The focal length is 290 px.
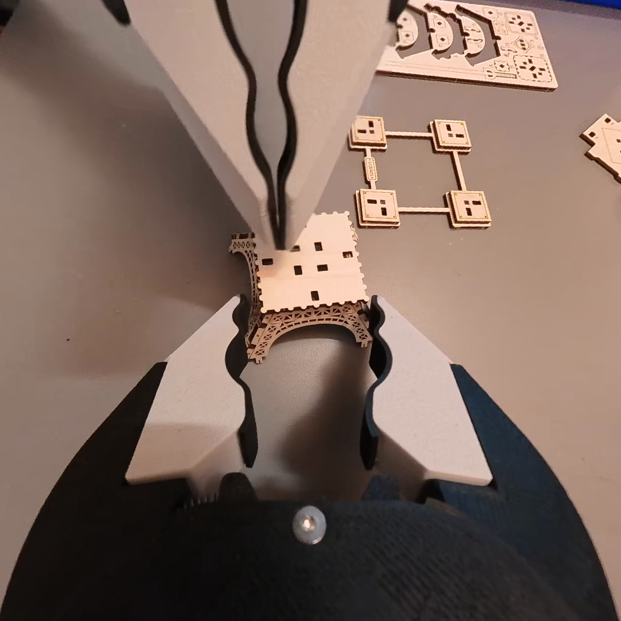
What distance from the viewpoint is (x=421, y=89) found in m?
0.221

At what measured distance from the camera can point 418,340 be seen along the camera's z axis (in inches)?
3.95

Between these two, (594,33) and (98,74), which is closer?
(98,74)

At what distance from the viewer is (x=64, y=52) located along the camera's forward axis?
198mm

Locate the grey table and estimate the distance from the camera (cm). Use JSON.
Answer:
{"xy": [75, 240], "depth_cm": 15.6}

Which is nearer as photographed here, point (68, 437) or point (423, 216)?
point (68, 437)

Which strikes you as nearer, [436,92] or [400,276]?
[400,276]

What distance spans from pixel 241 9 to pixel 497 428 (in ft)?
1.043

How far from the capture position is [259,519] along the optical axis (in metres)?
0.048

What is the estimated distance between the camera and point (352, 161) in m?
0.193

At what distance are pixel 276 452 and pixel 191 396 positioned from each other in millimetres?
71

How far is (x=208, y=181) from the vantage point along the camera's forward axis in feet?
0.581

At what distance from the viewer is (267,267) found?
126mm

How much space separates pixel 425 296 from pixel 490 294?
40 mm

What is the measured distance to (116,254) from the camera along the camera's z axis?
0.156 meters

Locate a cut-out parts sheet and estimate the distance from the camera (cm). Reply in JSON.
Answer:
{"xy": [486, 45], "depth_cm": 24.5}

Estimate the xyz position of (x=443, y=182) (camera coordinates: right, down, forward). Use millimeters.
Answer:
(88, -84, 195)

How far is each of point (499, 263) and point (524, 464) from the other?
14.8cm

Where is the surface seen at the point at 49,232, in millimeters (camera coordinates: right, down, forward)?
(-139, -41, 156)
